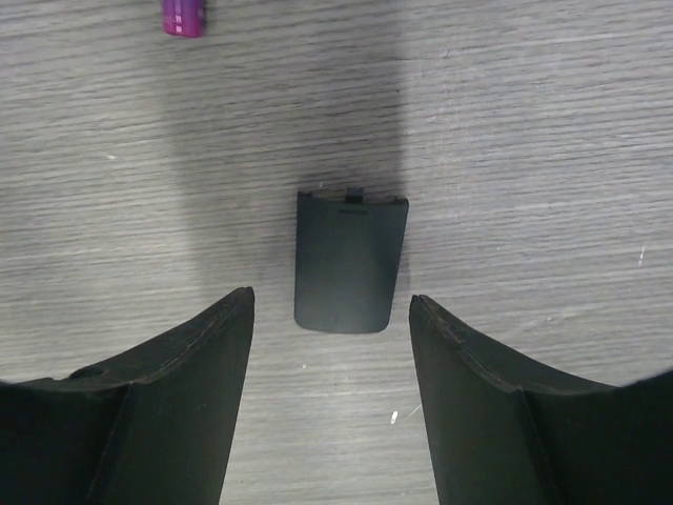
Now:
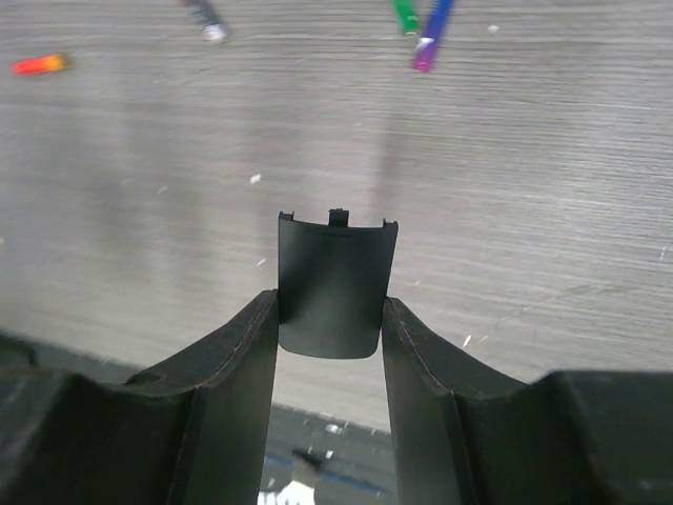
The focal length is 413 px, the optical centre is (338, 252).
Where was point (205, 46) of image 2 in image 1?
out of view
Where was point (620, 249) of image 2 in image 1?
[584, 263]
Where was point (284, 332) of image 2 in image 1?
on the gripper
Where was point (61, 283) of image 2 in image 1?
out of view
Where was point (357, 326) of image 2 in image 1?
moved
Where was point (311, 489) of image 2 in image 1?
out of view
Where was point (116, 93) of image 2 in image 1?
out of view
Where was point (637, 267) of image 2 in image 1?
[609, 281]
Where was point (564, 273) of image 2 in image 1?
[509, 309]
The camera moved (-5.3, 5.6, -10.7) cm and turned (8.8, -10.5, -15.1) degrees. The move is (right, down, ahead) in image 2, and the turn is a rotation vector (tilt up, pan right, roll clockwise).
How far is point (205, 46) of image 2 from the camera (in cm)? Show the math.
Match in image 1: out of view, so can't triangulate
Depth ≈ 27.0 cm
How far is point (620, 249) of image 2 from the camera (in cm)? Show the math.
Match in image 1: (584, 263)
Lens distortion: small
Corrected for the turn = (584, 263) rotated by (-8.8, 10.5, 15.1) degrees = (687, 420)
Shift in y = 420 − 249 = 171 px
Pixels from centre = 420 − 252 = 168 px
Depth = (focal length × move down − pixels from centre × move ahead) / shift = (413 × 5.6 − 168 × (-10.7)) / 171 = (2312.8 − (-1797.6)) / 171 = 4110.4 / 171 = 24.0 cm
